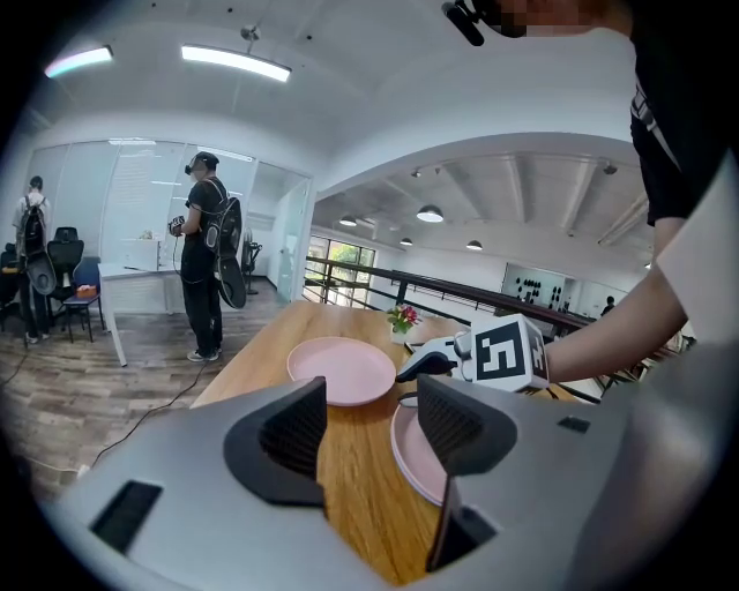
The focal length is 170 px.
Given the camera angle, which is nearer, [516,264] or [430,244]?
[516,264]

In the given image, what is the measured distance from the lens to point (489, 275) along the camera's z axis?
16.357 ft

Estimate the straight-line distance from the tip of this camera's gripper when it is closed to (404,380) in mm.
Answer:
169

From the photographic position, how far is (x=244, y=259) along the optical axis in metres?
3.54

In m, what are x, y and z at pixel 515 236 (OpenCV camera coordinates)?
(4.470, -1.832, 4.298)

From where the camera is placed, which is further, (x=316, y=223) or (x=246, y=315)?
(x=316, y=223)

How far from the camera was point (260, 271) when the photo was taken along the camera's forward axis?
4.28 m

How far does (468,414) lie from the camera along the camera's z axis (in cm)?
5.2

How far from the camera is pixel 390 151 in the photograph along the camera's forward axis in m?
1.52

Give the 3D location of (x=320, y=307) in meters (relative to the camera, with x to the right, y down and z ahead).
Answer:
(-0.245, 0.060, 0.836)

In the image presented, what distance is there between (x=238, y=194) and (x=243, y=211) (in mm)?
263

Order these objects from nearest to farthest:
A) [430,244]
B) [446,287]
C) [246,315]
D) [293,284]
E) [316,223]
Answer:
[446,287] → [246,315] → [293,284] → [316,223] → [430,244]

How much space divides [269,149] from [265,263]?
3.04 metres

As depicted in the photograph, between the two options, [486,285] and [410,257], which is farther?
[410,257]

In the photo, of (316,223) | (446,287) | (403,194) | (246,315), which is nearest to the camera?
(446,287)

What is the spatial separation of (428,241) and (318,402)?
6.72 metres

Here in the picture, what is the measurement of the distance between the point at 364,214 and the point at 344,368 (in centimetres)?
575.3

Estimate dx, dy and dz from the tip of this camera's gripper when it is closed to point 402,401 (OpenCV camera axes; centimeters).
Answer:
(4.0, 10.4, 12.4)

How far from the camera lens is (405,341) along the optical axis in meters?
0.60

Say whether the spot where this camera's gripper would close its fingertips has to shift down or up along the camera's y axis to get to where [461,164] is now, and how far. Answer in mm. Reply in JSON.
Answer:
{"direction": "up", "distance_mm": 2693}

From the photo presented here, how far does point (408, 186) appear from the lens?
3904 millimetres

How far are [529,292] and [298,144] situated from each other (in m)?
7.32

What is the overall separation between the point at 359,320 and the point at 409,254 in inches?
255.13

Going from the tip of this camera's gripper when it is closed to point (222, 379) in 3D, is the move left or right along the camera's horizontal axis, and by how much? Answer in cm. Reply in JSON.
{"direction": "left", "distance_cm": 30.1}

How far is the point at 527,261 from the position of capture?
4.20 meters

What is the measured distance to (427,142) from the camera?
1204 mm

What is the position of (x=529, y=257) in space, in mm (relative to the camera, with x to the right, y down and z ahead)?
(4828, -1139, 4145)
